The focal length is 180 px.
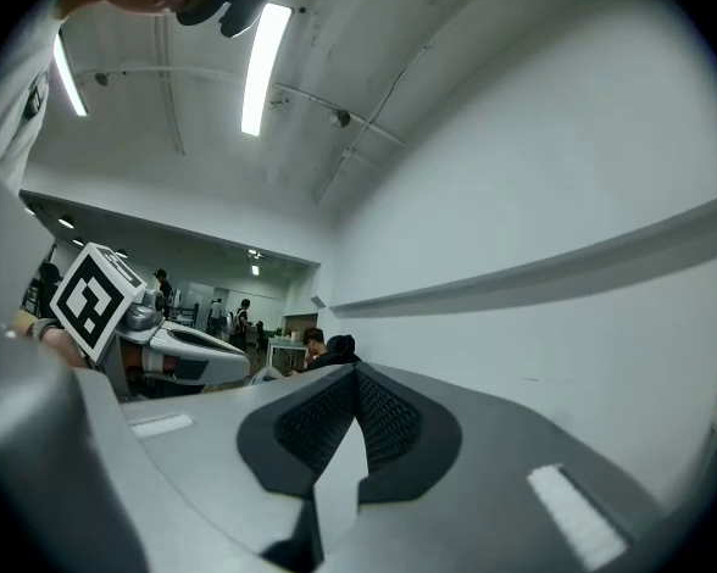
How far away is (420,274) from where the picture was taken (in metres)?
1.213

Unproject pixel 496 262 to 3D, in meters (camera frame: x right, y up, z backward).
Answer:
(0.662, 0.106, -0.746)

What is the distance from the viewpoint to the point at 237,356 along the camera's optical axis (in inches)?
6.47

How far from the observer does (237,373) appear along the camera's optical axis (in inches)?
6.05

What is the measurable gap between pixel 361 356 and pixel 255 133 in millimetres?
2620

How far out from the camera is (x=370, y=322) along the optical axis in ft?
6.485

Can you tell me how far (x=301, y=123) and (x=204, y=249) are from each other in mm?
4909

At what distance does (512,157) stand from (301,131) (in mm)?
2196

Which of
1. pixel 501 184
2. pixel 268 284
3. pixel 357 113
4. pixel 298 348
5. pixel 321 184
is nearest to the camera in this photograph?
pixel 501 184

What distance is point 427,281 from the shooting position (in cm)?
114.0

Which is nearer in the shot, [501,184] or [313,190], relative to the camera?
[501,184]

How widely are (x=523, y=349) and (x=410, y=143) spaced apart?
200.1 cm

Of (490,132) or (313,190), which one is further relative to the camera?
(313,190)

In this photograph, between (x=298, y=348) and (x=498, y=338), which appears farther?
(x=298, y=348)

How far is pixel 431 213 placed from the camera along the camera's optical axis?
1195 millimetres

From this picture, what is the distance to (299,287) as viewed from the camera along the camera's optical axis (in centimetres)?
499.8

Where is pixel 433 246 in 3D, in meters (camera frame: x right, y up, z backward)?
(0.496, 0.259, -1.136)

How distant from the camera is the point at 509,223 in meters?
0.699

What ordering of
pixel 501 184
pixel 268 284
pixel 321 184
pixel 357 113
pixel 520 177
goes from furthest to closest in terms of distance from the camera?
1. pixel 268 284
2. pixel 321 184
3. pixel 357 113
4. pixel 501 184
5. pixel 520 177

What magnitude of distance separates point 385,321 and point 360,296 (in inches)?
15.07

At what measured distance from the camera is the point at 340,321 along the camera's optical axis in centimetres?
268.4

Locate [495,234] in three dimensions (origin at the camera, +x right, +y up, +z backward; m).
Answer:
(0.685, 0.250, -0.761)

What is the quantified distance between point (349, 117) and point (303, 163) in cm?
131.3
